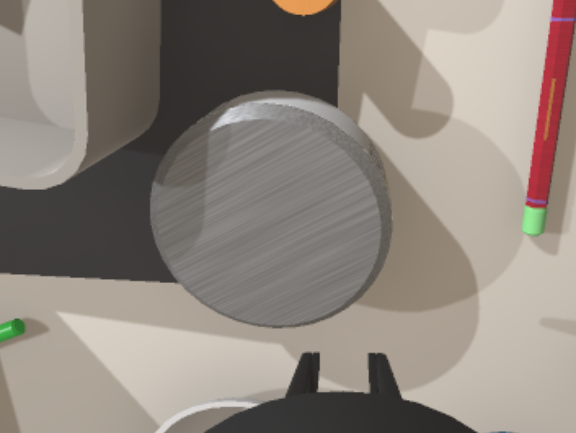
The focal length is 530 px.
* **the point at column 150, row 53 distance from lens:** 19 cm.
* **the point at column 260, row 237 range from camera:** 18 cm.
* **the pencil at column 553, row 80 depth estimate:** 18 cm.
* **the point at column 438, row 273 distance to camera:** 22 cm.
